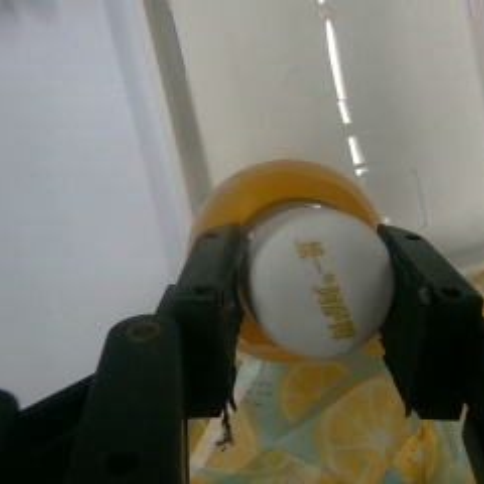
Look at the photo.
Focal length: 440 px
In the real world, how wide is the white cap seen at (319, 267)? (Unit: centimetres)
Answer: 3.1 cm
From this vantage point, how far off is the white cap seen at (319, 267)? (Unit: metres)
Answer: 0.091 m
